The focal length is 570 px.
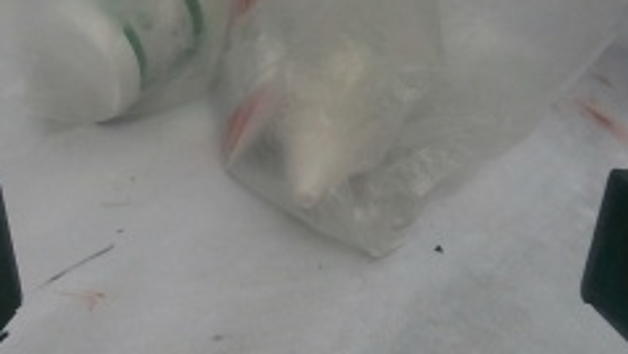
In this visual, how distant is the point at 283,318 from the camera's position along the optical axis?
0.157 meters

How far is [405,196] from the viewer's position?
19.6cm

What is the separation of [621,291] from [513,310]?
0.089m

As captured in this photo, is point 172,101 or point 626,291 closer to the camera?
point 626,291

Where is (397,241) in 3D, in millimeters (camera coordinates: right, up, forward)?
(26, -21, 182)

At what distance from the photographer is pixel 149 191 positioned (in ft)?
0.605

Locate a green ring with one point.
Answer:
(109, 51)

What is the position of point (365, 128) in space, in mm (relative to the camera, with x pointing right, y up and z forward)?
(17, 16, 196)

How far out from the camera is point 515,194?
20.5 cm

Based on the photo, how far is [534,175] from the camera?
214 mm

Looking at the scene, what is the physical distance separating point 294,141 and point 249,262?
0.150ft

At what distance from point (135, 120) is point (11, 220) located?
5.9 cm

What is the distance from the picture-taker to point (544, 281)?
178 millimetres

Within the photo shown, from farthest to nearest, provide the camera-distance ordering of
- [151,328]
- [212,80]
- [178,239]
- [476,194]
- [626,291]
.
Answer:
[212,80], [476,194], [178,239], [151,328], [626,291]

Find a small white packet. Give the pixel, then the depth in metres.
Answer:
(325, 120), 0.192 metres

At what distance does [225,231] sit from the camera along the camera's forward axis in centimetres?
17.6

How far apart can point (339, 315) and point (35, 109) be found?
0.426ft

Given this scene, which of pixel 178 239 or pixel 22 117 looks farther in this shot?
pixel 22 117

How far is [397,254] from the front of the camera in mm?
178
